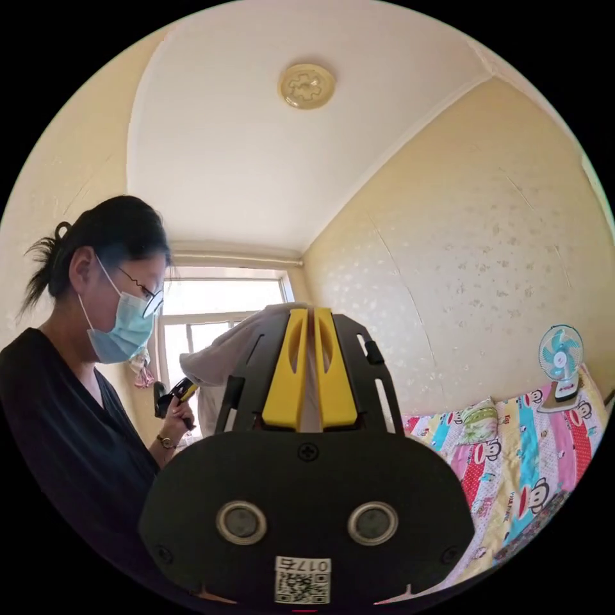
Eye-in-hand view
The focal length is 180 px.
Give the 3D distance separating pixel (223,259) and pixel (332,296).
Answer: 1.56 metres
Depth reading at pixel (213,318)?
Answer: 2.17 metres
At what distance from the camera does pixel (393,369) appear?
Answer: 1.67 metres
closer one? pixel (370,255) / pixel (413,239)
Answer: pixel (413,239)
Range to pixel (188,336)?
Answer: 1.89 metres
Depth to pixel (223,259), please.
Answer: 2.22 metres
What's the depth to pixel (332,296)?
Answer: 2.36 metres
